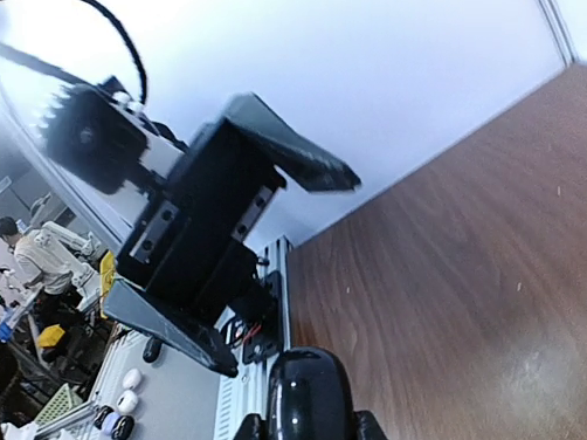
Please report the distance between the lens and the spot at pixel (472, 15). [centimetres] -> 62.3 centimetres.
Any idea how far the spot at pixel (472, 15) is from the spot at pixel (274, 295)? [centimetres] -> 62.2 centimetres.
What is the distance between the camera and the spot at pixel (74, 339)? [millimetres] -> 2957 millimetres.
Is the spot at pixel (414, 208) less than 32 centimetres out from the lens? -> No.
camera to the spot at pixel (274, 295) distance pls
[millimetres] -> 627 millimetres.
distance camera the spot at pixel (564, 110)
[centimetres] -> 52.3 centimetres.
